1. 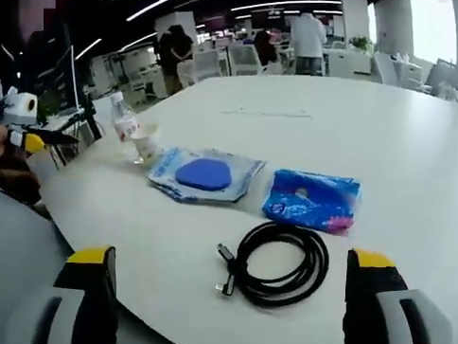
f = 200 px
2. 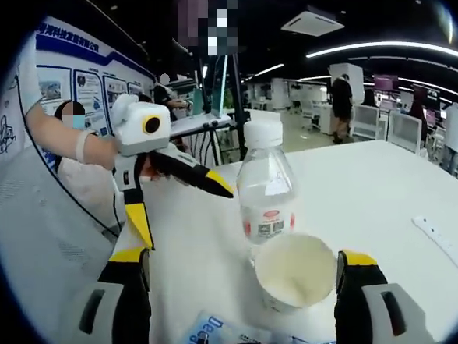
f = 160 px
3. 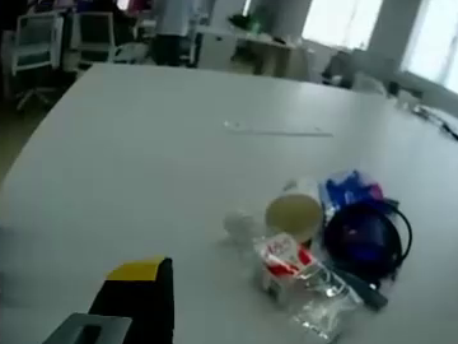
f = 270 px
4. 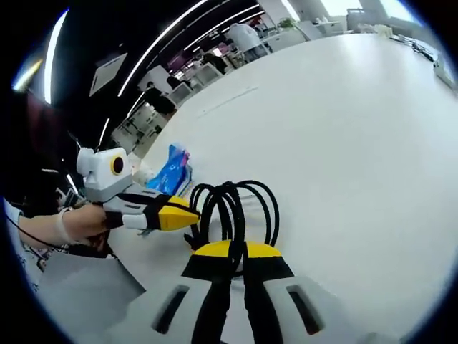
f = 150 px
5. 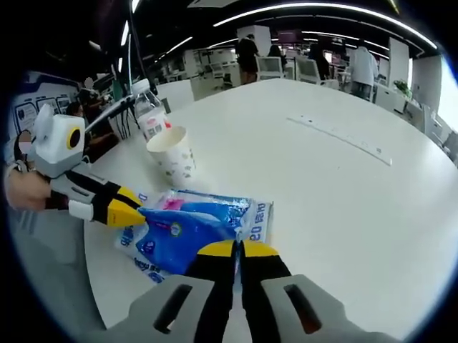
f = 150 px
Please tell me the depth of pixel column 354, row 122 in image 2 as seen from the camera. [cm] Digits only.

200.4

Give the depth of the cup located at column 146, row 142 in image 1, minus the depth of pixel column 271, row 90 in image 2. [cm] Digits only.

-445.8

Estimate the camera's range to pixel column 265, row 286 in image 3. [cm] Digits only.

24.9

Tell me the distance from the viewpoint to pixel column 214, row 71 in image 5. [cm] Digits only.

392.5

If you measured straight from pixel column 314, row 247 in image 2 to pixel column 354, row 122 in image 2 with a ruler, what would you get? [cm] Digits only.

284.3

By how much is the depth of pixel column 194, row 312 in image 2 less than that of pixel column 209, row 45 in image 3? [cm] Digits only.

276.9

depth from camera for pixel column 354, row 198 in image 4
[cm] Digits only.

11.3

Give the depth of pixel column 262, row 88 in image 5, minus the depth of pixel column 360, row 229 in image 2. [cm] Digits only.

46.0

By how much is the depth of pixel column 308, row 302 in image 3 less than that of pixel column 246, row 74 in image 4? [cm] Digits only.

39.7

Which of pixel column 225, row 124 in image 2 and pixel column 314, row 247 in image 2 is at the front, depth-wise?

pixel column 314, row 247 in image 2

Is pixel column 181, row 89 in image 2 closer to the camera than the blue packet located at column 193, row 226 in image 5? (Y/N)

N

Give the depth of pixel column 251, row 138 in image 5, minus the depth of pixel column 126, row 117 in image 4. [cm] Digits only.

-379.3

